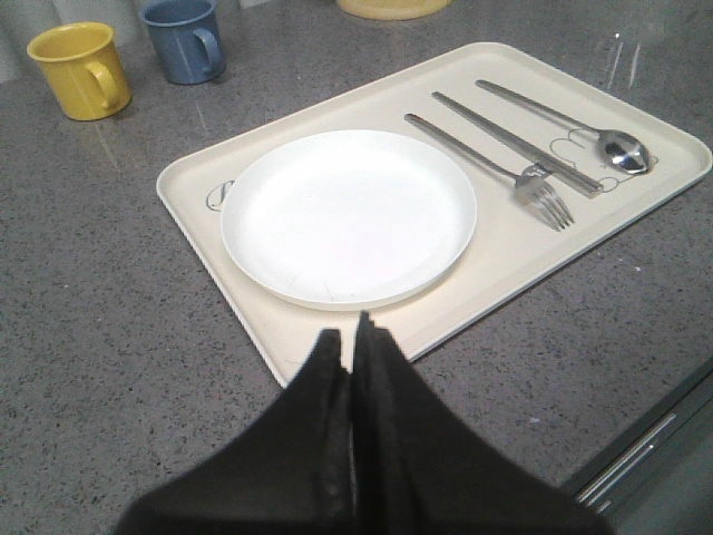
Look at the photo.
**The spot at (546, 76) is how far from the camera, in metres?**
0.532

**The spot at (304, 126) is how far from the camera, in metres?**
0.497

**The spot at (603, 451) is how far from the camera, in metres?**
0.280

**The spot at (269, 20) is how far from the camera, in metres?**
0.670

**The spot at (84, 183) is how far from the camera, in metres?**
0.463

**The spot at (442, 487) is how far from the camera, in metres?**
0.063

